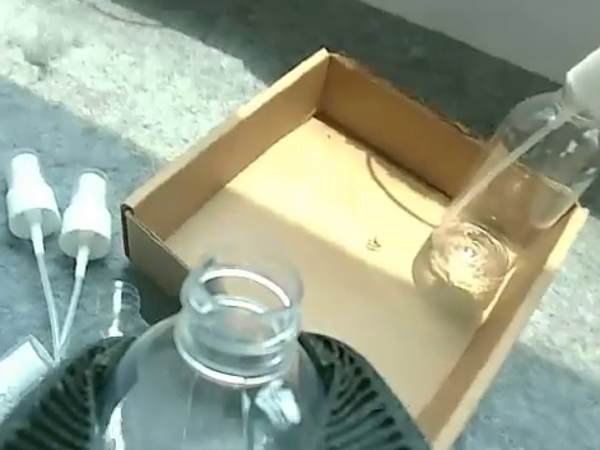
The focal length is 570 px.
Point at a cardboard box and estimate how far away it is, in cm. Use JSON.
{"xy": [334, 170], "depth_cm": 31.6}
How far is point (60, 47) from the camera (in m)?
0.352
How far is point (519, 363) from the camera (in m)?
0.264
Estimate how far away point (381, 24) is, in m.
0.395
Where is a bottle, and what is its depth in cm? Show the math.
Location: (213, 399)
Edges: (102, 399), (322, 399)
Size in the image = 322 - 102 = 220 px
True size: about 3.9 cm
Depth = focal length * true size / size in the image = 570 * 3.9 / 220 = 10.1 cm
